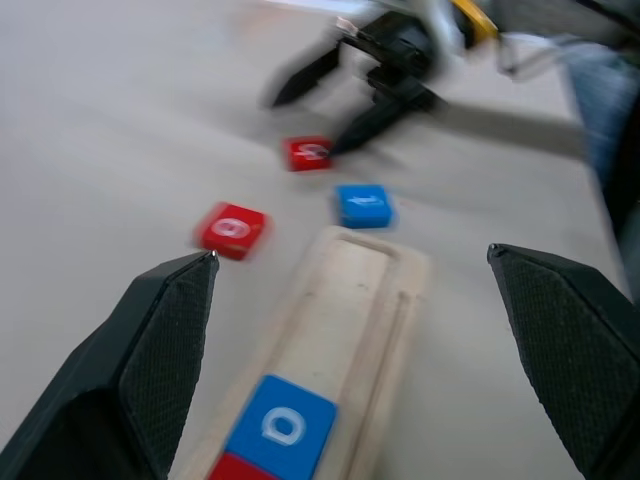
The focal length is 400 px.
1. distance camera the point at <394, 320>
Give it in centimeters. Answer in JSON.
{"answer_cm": 18.7}
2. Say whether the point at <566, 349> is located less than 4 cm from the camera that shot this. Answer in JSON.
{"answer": false}
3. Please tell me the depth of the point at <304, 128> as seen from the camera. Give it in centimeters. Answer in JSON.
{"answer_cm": 31.8}
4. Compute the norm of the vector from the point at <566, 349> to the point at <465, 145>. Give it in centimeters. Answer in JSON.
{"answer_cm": 27.0}
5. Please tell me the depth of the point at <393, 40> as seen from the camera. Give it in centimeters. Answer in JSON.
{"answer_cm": 25.1}
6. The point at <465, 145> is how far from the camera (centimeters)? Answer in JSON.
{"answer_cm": 31.5}
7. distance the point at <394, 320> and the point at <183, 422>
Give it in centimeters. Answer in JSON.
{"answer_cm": 12.6}
